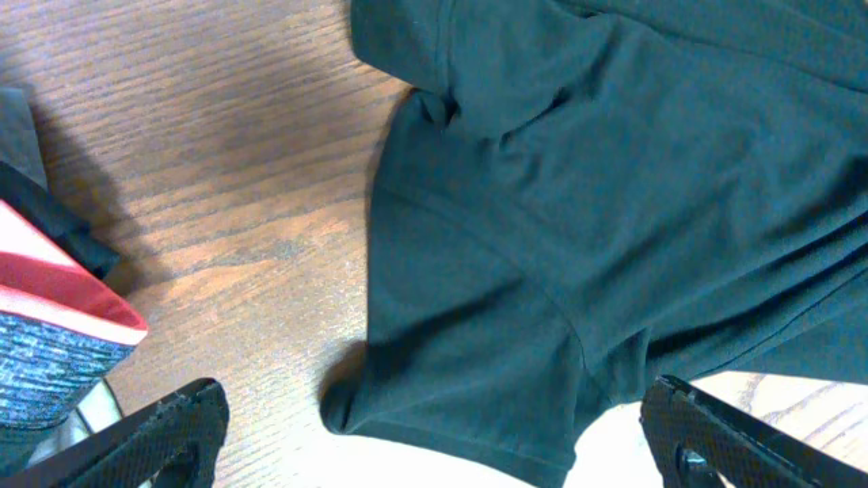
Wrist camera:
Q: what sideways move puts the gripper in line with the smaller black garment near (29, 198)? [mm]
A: left: 170
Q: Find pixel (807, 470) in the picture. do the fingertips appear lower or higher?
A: higher
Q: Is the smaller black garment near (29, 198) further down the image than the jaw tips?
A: no
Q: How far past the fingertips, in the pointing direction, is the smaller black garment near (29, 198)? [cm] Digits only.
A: 10.1
